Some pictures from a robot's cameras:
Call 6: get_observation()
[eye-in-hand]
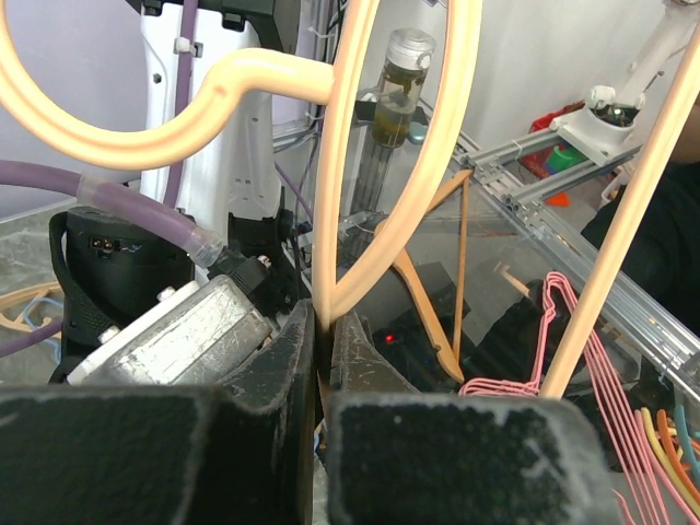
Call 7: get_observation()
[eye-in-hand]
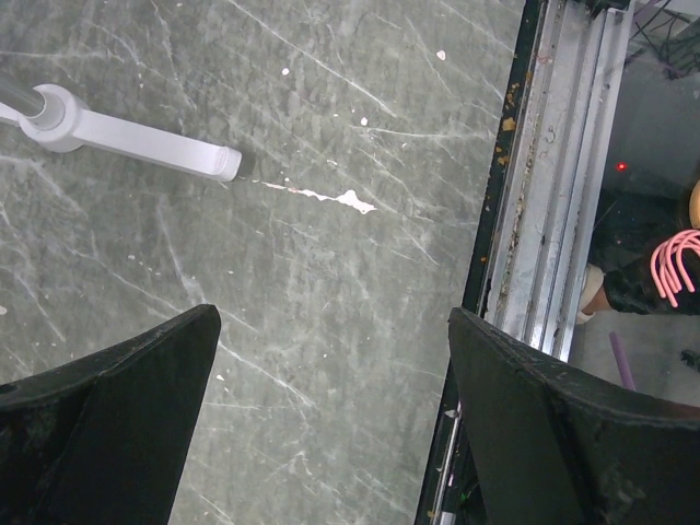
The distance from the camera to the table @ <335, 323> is 0.41 meters.
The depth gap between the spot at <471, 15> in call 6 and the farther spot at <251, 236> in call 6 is 0.44 meters.
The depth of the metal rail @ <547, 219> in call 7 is 0.43 meters.
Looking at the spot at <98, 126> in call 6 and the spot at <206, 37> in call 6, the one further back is the spot at <98, 126> in call 6.
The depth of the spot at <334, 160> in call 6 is 0.11 meters.
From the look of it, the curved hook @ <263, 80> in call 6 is 0.11 meters from the camera.
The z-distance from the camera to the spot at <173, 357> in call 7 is 0.12 meters.
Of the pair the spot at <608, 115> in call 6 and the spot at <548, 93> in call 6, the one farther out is the spot at <548, 93> in call 6.
